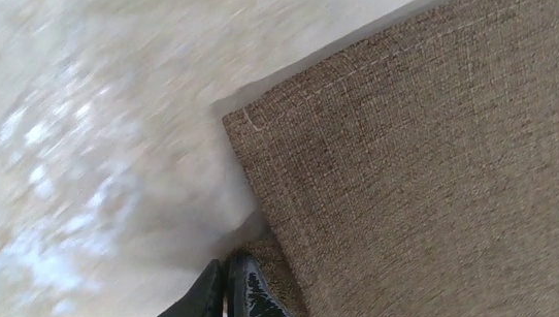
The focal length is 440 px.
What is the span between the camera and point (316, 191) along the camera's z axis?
0.143 metres

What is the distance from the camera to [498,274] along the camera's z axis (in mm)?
166

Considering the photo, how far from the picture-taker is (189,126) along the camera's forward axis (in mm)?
131

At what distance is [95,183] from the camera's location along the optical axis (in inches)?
5.14

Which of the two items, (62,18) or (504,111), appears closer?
(62,18)

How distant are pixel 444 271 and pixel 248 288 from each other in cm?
8.6

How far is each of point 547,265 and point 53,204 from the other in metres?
0.176

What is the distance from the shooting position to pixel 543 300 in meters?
0.174

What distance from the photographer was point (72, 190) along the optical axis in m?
0.130

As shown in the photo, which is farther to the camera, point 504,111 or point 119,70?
point 504,111

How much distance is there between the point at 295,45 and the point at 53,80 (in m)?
0.067

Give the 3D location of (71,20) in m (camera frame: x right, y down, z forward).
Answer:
(-0.054, -0.036, 0.115)

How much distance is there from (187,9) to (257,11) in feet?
0.062

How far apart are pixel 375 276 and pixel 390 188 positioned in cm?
3.3

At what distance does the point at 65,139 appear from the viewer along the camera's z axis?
125 millimetres

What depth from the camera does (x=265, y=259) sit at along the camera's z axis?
0.148 metres

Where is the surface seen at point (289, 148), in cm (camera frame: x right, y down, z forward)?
(0.3, -0.3, 13.7)

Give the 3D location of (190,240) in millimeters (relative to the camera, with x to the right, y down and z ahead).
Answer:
(-29, 27, 143)

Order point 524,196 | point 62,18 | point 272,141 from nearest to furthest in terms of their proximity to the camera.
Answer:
point 62,18
point 272,141
point 524,196

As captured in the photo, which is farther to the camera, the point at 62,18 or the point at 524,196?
the point at 524,196

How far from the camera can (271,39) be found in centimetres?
12.7

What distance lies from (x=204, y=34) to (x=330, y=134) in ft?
0.155

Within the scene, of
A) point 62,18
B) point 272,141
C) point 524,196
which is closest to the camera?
point 62,18
